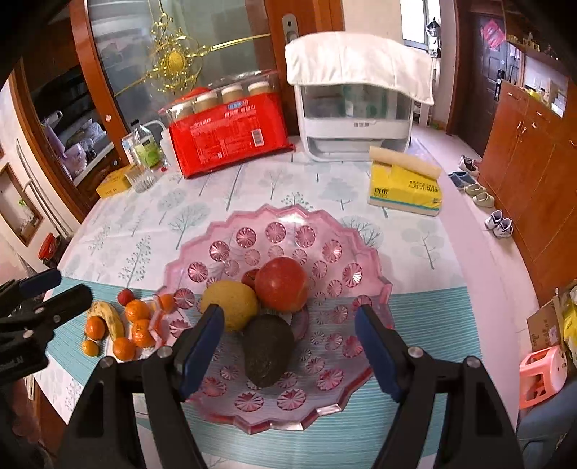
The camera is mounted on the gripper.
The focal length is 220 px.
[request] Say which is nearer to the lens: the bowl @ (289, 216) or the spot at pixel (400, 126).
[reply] The bowl @ (289, 216).
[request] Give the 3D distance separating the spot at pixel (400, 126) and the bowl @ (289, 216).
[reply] Around 0.327 metres.
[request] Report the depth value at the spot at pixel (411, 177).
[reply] Around 0.330 metres.
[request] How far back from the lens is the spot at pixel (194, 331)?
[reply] Around 0.087 metres.
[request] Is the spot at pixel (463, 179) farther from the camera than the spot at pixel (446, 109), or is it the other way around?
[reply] The spot at pixel (446, 109).
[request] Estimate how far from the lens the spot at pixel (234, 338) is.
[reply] Around 0.258 metres.
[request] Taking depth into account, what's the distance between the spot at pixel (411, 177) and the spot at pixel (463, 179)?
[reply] Around 1.823 metres.
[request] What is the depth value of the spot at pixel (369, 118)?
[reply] Around 0.371 metres.
